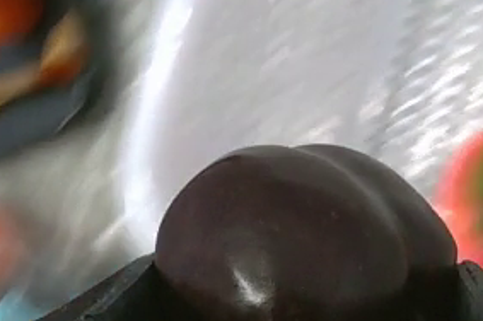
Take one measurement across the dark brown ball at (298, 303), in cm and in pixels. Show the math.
Physical size ≈ 5.9 cm
Edges: (162, 307), (452, 299)
Apparent size = √((452 - 162)² + (307 - 299)²) = 290 px
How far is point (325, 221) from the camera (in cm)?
12.5
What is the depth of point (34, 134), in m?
0.425
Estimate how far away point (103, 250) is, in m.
0.413
